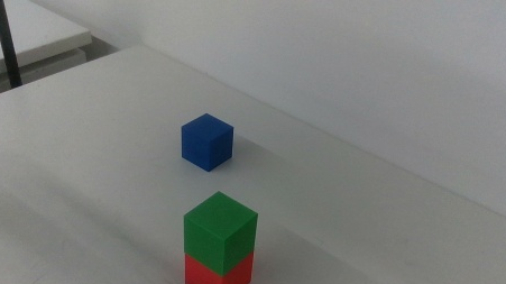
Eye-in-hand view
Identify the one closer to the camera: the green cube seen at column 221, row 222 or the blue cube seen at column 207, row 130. the green cube
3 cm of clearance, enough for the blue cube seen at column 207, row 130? no
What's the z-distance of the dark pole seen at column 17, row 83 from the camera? 88.7 cm
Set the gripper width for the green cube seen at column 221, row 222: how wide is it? 7.7 cm
